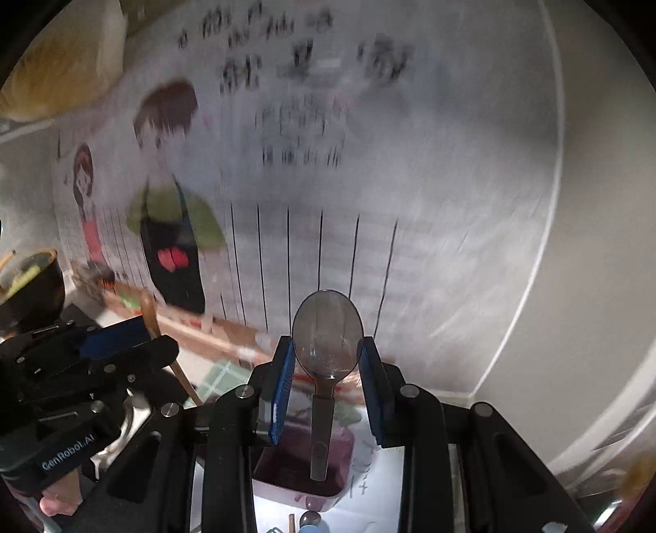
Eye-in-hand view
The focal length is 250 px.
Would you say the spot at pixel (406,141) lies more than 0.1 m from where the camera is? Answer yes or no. yes
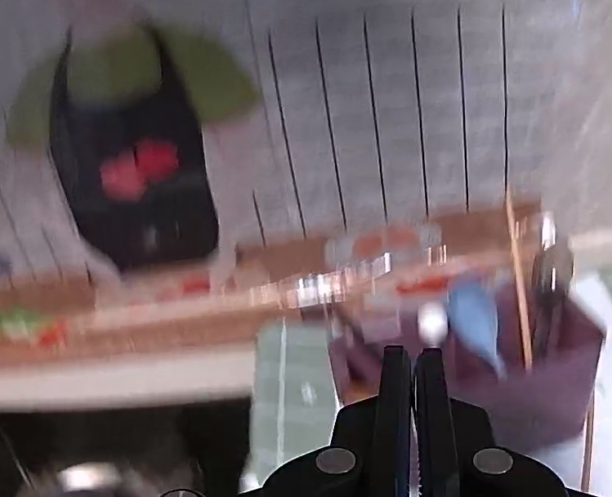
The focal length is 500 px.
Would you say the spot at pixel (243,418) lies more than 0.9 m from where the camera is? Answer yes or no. no
